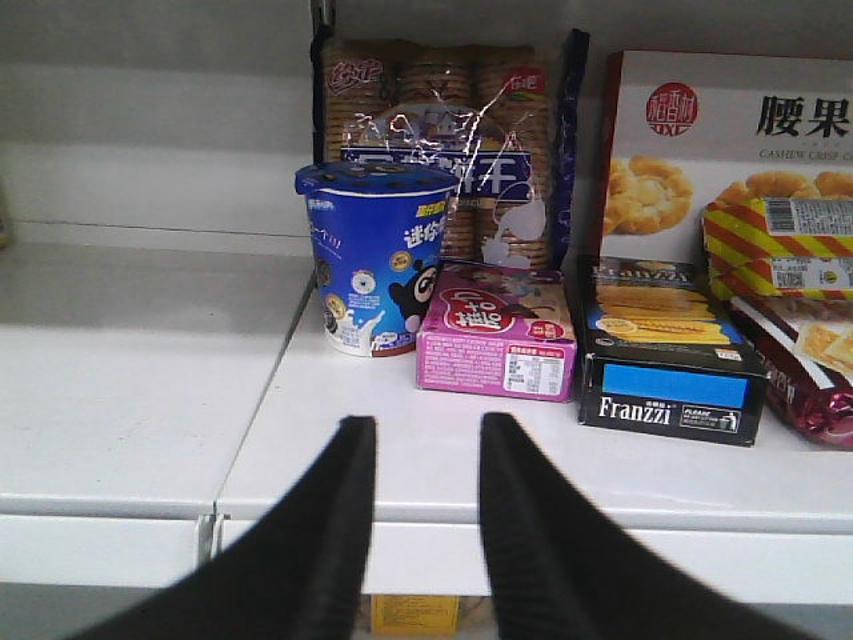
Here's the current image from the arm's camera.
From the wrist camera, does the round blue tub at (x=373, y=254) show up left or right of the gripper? Left.
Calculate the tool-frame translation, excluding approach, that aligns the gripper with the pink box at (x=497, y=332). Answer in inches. Right by 1.6 in / down by 3.0 in.
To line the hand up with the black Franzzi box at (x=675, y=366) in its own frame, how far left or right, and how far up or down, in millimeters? Right by 120 mm / down by 72 mm.
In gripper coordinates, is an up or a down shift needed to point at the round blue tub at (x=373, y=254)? Down.
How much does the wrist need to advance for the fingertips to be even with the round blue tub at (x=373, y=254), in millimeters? 256 mm.
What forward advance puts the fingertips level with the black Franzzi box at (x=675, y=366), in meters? 0.181 m.
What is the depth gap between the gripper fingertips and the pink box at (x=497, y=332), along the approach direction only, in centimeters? 22.8 cm.
